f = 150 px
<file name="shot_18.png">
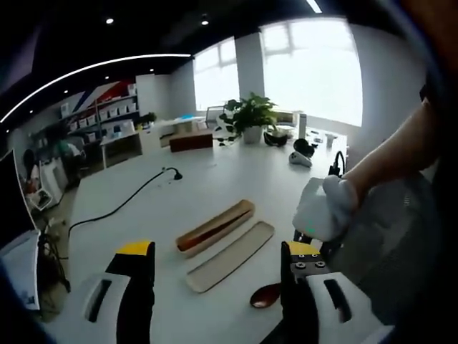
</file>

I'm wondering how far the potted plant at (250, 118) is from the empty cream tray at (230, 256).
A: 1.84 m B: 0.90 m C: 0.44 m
B
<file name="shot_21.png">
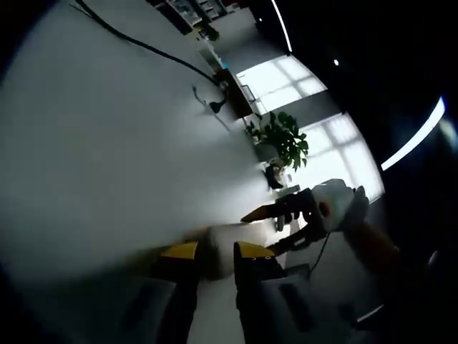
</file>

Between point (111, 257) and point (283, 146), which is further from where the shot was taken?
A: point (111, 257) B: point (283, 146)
B
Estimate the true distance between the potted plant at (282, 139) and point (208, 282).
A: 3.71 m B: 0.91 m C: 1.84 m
B
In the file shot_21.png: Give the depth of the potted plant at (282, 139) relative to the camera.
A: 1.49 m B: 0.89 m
B
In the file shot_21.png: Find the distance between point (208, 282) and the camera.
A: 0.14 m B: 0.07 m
A
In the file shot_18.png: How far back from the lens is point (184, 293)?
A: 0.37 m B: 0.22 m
B
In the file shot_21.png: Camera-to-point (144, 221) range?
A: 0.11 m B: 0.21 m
A
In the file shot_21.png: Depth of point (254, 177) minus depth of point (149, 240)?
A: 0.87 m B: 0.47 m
B
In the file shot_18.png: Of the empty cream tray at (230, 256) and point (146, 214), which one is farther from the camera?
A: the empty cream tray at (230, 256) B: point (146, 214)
B
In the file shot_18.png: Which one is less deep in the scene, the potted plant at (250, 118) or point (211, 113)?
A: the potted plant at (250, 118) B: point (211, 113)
A
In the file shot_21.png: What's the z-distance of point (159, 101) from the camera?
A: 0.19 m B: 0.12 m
A
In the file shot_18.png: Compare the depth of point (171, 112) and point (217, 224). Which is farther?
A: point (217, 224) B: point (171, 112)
B
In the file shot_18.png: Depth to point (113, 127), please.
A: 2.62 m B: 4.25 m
B
